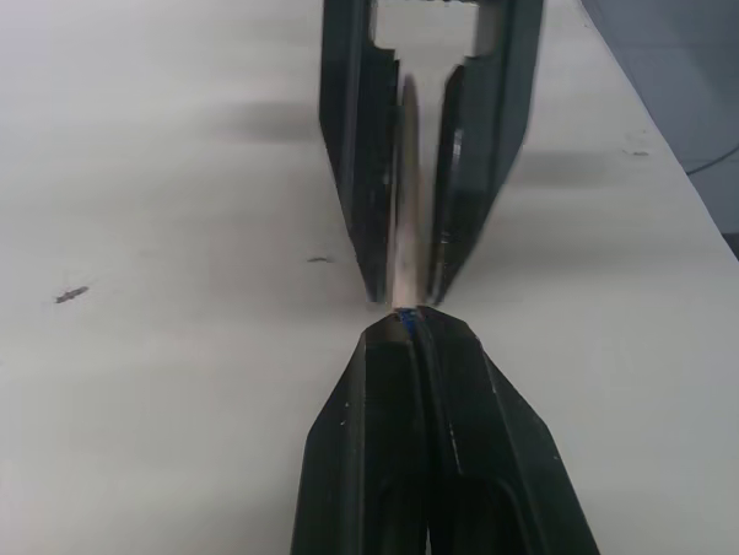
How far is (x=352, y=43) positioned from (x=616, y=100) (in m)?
0.102

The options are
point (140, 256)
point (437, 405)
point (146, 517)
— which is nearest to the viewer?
point (437, 405)

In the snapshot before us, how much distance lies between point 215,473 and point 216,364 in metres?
0.023

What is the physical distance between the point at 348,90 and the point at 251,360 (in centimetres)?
5.9

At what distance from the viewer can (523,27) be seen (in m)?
0.089

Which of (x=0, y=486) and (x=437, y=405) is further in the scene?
(x=0, y=486)

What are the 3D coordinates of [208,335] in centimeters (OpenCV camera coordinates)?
(-3.6, 1.3, 10.8)

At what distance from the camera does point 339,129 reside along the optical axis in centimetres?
9.3

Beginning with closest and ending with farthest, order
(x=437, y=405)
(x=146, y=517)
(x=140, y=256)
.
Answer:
(x=437, y=405) < (x=146, y=517) < (x=140, y=256)

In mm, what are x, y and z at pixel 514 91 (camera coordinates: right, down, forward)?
(28, -35, 91)

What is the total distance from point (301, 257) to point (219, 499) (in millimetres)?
55

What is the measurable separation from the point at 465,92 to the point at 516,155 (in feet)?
0.052

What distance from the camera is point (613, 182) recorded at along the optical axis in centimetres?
13.1

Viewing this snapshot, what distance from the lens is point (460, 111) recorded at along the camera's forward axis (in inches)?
3.60

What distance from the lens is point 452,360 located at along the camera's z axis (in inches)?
2.77

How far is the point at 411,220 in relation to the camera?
4.33 inches

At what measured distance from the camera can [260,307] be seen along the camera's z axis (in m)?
0.110

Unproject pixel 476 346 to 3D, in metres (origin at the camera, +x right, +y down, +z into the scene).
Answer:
(0.017, 0.011, 0.074)

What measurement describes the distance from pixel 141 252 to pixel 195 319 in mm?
25

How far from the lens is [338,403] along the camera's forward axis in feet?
0.233

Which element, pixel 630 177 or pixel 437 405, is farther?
pixel 630 177

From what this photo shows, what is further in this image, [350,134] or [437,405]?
[350,134]

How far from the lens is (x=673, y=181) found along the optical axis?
5.29 inches
